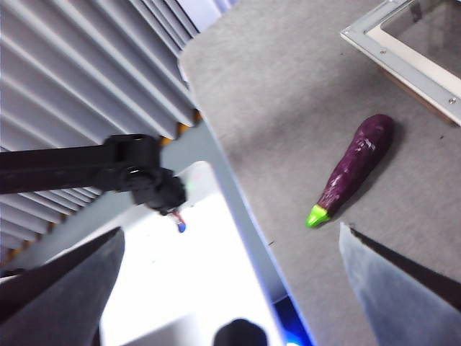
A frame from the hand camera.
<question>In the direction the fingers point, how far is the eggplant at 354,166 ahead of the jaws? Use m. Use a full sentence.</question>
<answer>Only counting the approach direction, the eggplant at 354,166 is forward of the fingertip plane by 0.255 m.</answer>
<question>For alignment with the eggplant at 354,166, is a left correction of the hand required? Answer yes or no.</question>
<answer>No.</answer>
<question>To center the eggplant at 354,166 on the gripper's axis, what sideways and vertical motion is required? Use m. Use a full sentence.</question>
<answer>The sideways and vertical offset from the gripper's axis to the eggplant at 354,166 is 0.145 m to the right and 0.065 m down.</answer>
